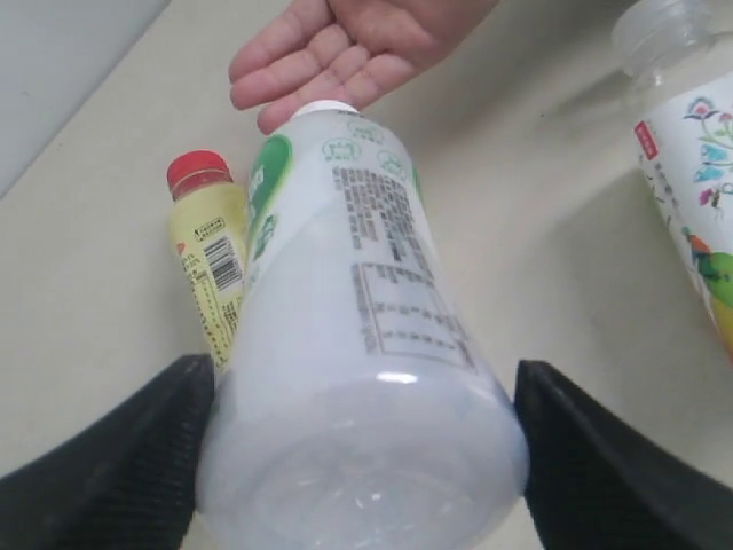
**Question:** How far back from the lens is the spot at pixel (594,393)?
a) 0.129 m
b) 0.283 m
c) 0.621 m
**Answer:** b

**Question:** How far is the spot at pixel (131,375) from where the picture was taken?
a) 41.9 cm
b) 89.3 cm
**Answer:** a

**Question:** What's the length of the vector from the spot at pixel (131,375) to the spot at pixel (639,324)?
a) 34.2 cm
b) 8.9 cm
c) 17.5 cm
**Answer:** a

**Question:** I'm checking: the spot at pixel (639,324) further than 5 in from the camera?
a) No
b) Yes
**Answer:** b

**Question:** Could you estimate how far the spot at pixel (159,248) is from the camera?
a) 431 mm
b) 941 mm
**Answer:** a

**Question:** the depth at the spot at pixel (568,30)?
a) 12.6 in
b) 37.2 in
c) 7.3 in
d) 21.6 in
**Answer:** a

